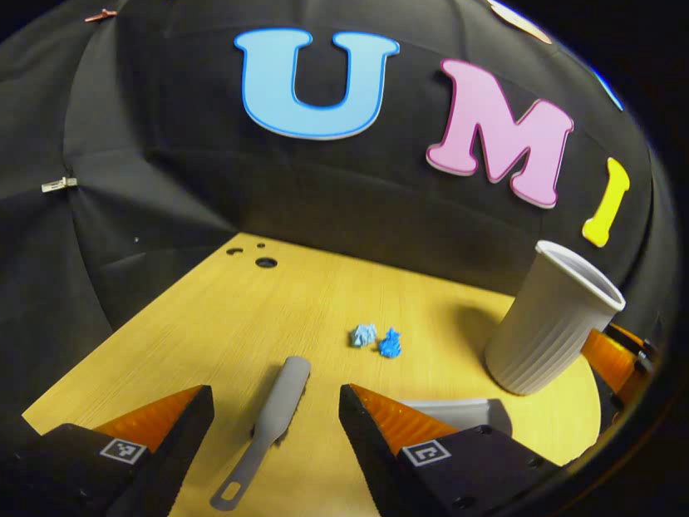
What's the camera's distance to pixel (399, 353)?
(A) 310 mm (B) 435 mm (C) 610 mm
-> B
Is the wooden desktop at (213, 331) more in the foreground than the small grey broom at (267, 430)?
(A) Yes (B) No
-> B
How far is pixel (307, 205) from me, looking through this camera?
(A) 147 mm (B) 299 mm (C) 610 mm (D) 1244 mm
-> C
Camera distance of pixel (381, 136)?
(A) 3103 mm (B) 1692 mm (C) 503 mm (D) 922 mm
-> C
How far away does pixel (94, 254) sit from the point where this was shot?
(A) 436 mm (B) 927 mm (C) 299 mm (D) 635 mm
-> A
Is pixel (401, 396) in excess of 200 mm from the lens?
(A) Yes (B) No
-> A
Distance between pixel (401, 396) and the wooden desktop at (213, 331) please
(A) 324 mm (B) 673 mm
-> A
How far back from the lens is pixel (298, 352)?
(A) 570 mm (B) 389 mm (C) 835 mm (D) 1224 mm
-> B
